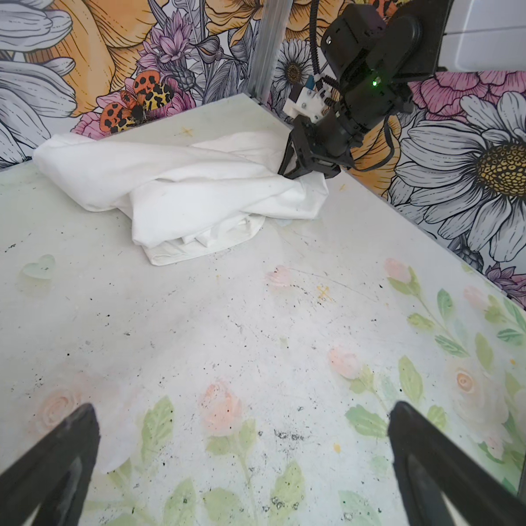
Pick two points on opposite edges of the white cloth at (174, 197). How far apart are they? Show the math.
Actual size ≈ 36.9 cm
Edge pixels: (74, 199), (326, 196)
Apparent size = sqrt((326 - 74)^2 + (199 - 196)^2) = 252 px
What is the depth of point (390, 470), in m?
0.305
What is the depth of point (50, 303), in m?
0.328
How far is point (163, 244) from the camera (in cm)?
39.9
